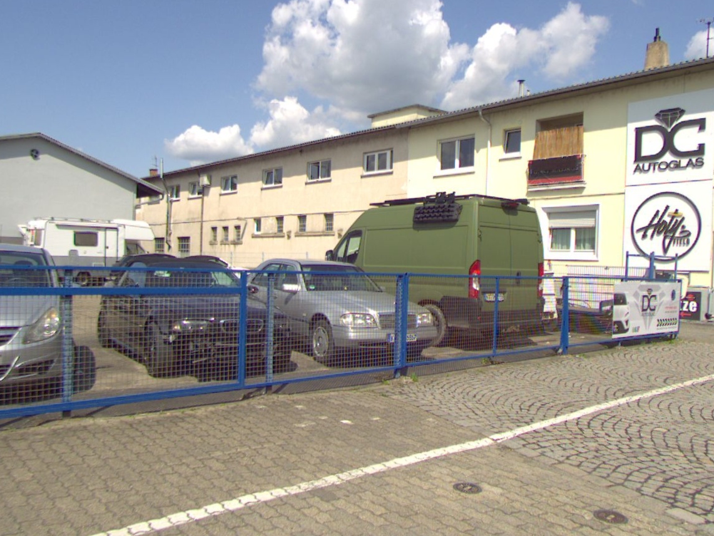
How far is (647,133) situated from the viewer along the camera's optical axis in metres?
19.3

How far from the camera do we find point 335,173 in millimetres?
30358

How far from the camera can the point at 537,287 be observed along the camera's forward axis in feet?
36.8

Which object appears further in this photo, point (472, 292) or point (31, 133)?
point (31, 133)

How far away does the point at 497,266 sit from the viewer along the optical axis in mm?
10515

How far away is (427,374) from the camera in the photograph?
26.6 feet

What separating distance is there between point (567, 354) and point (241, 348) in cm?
571

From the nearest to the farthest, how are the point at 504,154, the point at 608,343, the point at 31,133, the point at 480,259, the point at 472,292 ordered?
the point at 472,292, the point at 480,259, the point at 608,343, the point at 504,154, the point at 31,133

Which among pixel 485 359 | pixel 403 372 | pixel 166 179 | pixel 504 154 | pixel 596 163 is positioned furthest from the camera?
pixel 166 179

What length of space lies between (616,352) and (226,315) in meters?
7.46

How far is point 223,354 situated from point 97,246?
70.3 feet

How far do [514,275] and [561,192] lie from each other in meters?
13.3

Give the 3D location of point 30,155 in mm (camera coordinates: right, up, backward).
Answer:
(-16573, 5485, -31043)

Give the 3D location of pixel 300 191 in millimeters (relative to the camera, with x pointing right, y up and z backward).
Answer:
(-2992, 3862, -32451)

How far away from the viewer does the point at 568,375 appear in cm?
832

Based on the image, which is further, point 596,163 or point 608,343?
point 596,163

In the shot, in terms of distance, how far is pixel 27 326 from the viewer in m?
4.93

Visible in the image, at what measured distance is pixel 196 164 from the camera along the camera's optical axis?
39448 mm

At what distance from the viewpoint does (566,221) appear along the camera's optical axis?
2159cm

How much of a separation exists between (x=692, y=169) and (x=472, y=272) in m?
11.7

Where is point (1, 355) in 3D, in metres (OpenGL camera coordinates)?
(-3.13, -0.74, -5.37)

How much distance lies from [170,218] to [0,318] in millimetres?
39633

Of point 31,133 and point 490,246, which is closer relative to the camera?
point 490,246
